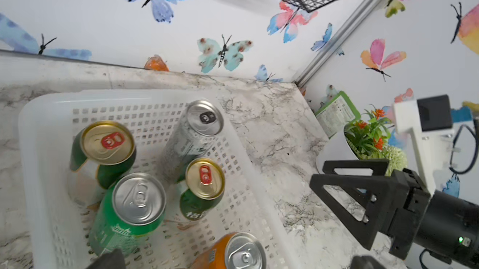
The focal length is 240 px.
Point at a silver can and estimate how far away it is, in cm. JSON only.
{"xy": [200, 125], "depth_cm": 31.0}
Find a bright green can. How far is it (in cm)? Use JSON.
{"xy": [132, 208], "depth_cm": 24.6}
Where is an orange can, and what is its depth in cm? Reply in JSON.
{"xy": [231, 266], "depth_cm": 26.4}
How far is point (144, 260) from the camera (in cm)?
32.9
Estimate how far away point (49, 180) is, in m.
0.246
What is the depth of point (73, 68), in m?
0.435
